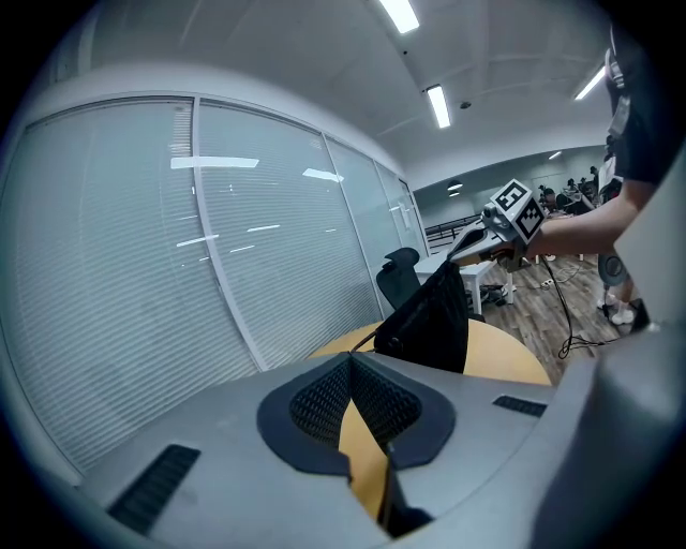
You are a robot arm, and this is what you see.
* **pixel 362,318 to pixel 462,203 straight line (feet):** 15
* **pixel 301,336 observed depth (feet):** 3
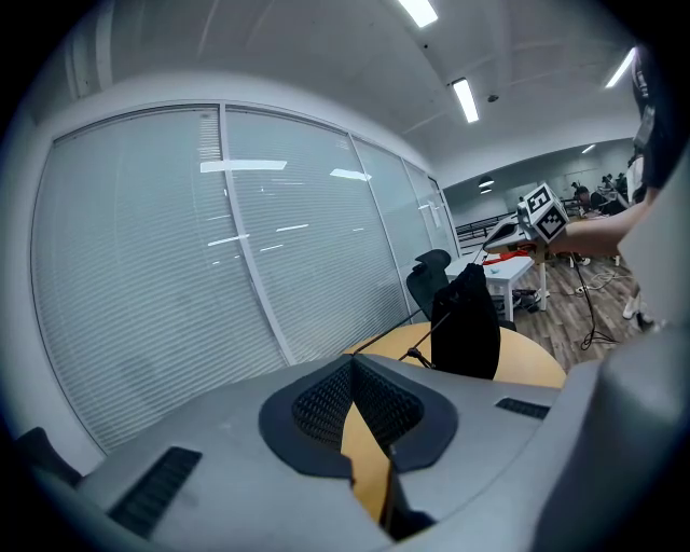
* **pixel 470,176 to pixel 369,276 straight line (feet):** 13
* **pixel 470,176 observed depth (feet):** 9
